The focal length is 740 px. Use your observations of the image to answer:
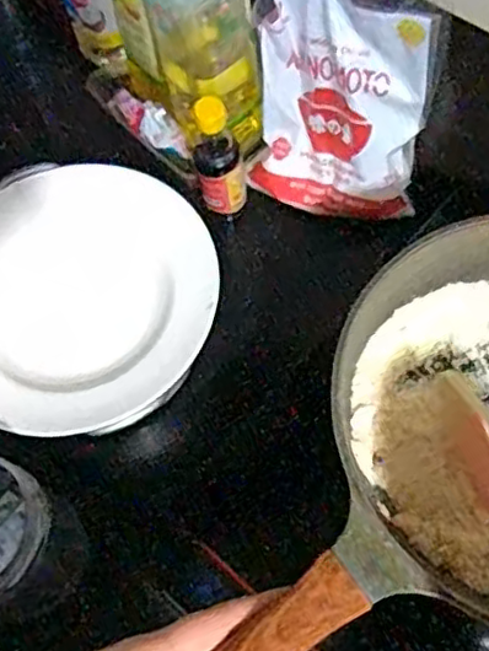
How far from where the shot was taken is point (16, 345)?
0.539 metres

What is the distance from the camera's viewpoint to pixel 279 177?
0.663 meters

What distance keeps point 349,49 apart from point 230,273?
231mm

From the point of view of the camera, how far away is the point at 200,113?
56.4cm

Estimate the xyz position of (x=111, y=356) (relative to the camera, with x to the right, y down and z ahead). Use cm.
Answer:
(-9.6, 2.2, 53.8)

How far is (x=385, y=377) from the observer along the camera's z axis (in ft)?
1.560

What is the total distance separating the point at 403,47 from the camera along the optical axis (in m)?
0.542

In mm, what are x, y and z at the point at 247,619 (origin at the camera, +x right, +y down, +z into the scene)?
(1, 139, 357)

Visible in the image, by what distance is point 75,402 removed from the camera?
0.518 metres

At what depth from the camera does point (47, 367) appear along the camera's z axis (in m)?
0.534

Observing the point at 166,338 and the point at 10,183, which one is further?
the point at 10,183

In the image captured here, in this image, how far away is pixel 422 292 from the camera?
0.488 m

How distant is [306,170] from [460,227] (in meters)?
0.225

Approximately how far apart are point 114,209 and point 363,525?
12.41 inches

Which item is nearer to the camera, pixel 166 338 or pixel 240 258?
pixel 166 338

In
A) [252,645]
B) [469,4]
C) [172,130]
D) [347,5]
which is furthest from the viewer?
[172,130]

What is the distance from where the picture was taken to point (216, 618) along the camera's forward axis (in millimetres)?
354

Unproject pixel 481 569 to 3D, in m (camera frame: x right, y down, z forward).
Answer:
(0.132, 0.136, 0.420)

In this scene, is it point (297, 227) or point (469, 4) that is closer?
point (469, 4)

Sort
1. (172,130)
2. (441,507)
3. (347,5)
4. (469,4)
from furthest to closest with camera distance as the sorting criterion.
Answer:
(172,130) > (347,5) > (469,4) > (441,507)

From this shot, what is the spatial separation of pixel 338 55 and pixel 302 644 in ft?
1.392

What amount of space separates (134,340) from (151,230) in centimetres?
9.0

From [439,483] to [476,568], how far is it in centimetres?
4.9
